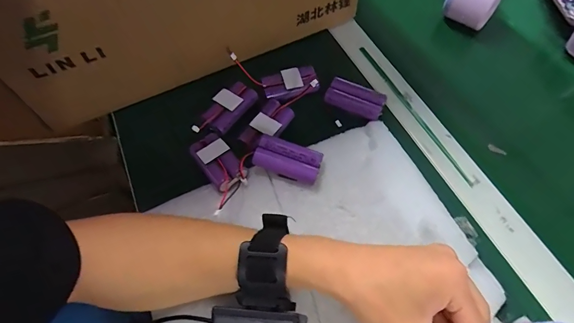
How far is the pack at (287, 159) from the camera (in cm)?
35.8
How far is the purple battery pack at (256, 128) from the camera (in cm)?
38.8
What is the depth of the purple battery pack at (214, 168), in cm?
36.2
